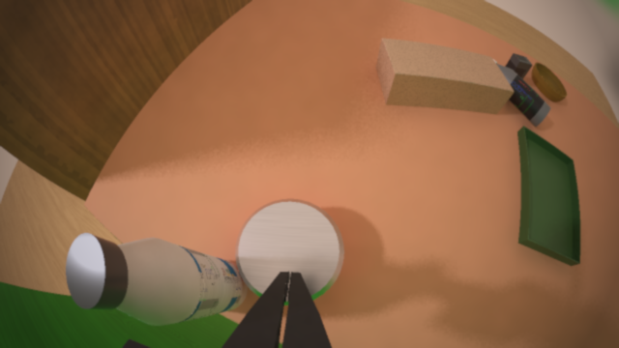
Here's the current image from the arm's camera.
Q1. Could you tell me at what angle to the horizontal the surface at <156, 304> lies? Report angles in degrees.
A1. 69

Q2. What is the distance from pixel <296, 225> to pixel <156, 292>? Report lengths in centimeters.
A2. 11.4

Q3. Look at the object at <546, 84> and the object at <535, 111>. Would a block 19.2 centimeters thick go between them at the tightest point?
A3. nope

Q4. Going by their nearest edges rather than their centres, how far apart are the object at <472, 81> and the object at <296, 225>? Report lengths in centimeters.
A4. 16.0

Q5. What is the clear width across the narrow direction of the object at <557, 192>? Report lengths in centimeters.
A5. 12.7

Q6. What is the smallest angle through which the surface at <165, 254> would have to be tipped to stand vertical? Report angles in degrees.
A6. 21

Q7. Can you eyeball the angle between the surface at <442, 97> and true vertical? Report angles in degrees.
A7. 0

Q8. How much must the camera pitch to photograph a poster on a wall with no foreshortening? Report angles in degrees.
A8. 64

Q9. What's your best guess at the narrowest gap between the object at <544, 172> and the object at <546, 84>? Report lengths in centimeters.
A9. 15.4

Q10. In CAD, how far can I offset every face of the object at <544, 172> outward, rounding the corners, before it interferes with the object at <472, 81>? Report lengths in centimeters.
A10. 4.3

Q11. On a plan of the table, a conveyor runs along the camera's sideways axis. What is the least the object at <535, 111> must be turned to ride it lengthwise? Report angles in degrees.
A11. 54

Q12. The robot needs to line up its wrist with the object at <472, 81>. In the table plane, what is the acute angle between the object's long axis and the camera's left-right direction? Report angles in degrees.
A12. 0

